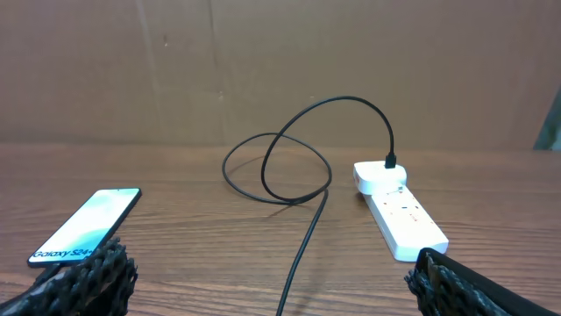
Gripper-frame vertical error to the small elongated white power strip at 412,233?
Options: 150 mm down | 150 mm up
150 mm down
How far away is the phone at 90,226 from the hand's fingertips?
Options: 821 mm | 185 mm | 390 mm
390 mm
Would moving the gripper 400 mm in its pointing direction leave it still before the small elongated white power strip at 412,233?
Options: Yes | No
No
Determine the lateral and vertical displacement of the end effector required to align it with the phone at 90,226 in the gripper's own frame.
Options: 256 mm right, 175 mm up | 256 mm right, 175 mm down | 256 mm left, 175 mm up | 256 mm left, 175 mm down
256 mm left, 175 mm down
